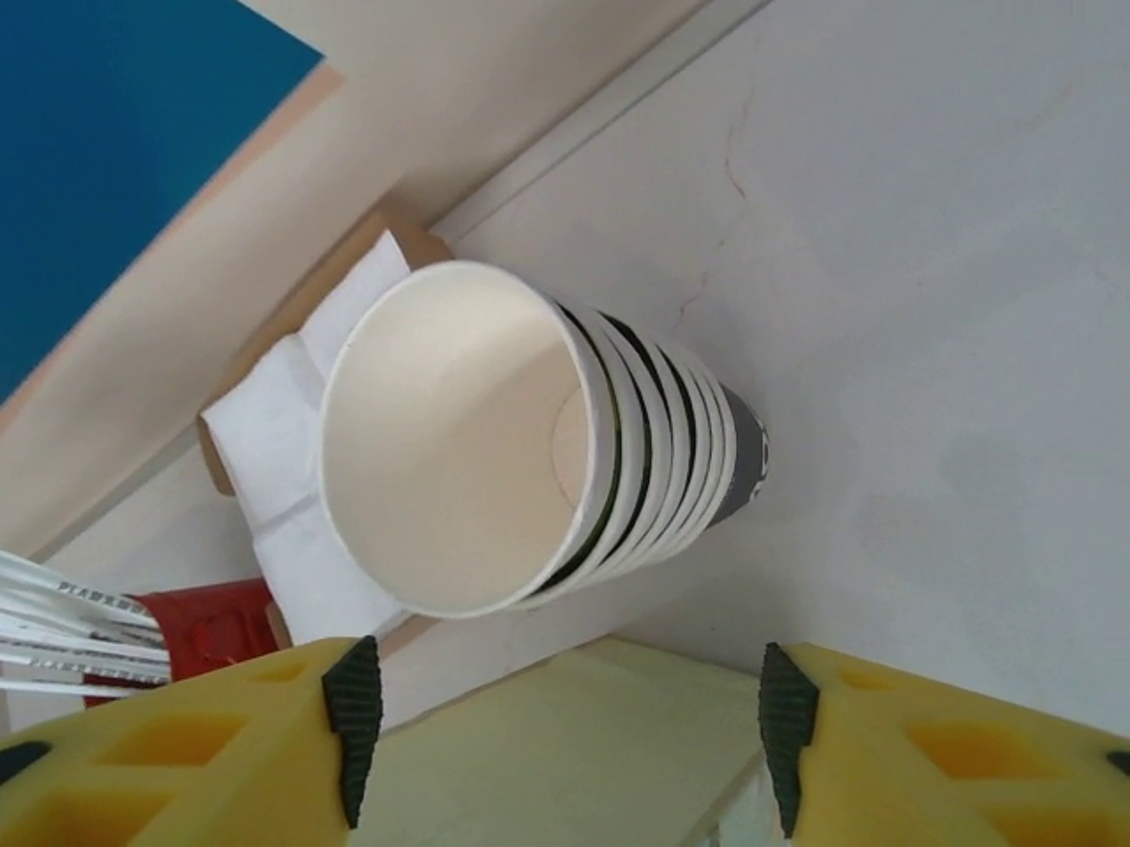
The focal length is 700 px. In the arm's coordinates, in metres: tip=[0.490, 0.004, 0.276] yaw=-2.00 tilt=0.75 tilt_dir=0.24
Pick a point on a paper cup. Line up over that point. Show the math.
Paper cup: pixel (468, 413)
Going straight down, the gripper lands at: (851, 544)
Error right in the picture ≈ -0.090 m
Error up in the picture ≈ 0.048 m
Picture right, in the arm's axes = (cos(yaw), sin(yaw)) = (cos(-2.00), sin(-2.00)) = (-0.416, -0.909)
Picture up, in the arm's axes = (-sin(yaw), cos(yaw)) = (0.909, -0.416)
Move = error right × picture right + error up × picture up = -0.090 × (-0.416, -0.909) + 0.048 × (0.909, -0.416) = (0.081, 0.062) m
Goal = tip + move = (0.490, 0.004) + (0.081, 0.062) = (0.571, 0.066) m
Distance to move = √(0.081² + 0.062²) = 0.102 m
Lined up already (within 0.02 m)? 0.102 ≥ 0.02, so no
